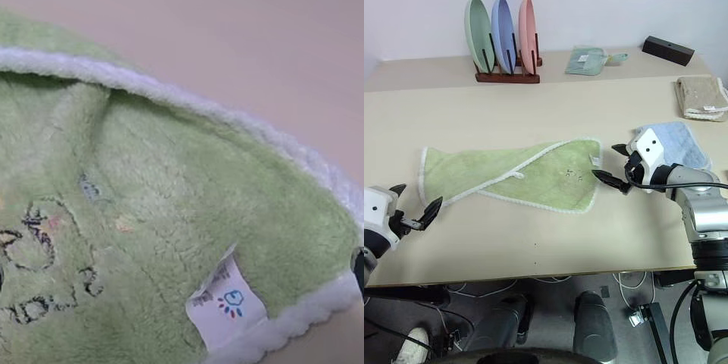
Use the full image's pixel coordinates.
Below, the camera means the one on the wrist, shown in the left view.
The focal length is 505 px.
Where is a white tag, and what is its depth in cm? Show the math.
Position in the image: (226, 307)
Edges: (209, 276), (241, 334)
Span in pixels = √((241 - 209)² + (334 - 276)²) = 66 px
True span ≈ 2.1 cm
Depth = focal length × true span / span in pixels = 505 × 2.1 / 66 = 16.1 cm
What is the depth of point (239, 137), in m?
0.206
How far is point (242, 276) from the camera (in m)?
0.161
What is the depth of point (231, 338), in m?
0.147
